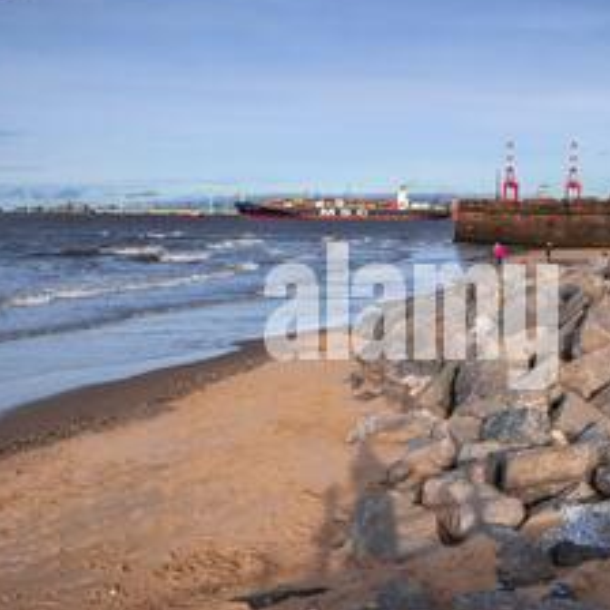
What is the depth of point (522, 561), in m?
4.402
